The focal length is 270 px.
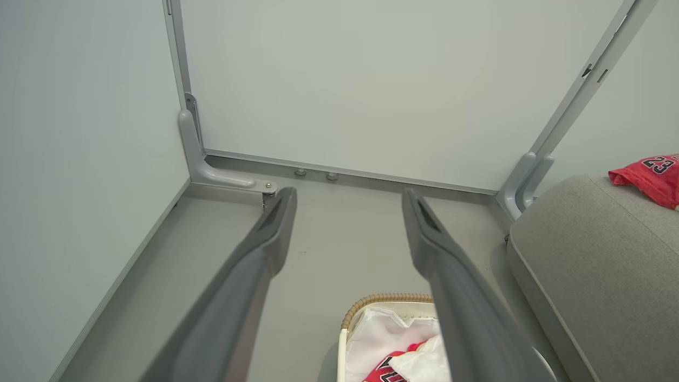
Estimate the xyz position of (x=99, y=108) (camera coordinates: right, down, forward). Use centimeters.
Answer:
(-31.3, -10.9, 34.3)

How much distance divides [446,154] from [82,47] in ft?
2.530

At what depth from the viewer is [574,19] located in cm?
55.5

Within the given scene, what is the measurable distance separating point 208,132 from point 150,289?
0.419 meters

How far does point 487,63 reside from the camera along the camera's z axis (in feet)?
2.016

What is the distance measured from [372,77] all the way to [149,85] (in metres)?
0.443

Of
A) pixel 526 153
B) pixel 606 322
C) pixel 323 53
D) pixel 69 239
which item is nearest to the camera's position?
pixel 69 239

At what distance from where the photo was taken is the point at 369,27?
1.843 feet

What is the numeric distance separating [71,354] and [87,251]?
5.54 inches

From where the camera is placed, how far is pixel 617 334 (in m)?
0.373

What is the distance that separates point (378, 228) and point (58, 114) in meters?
0.582

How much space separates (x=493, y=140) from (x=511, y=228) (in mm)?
259

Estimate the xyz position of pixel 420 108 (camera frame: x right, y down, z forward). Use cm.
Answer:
(20.8, -20.9, 68.5)

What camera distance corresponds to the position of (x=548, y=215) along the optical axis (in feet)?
1.773

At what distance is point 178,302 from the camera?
43.2 cm

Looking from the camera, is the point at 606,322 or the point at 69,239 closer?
the point at 69,239

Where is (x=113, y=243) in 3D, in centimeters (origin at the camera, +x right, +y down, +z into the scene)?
(-34.4, 7.9, 39.5)

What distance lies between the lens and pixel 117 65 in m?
0.362

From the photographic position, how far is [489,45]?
0.591m

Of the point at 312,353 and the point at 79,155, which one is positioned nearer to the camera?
the point at 79,155

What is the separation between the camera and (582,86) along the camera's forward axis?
2.140 ft

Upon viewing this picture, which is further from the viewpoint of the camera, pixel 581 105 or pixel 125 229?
pixel 581 105

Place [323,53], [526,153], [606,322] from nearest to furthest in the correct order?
[606,322], [323,53], [526,153]
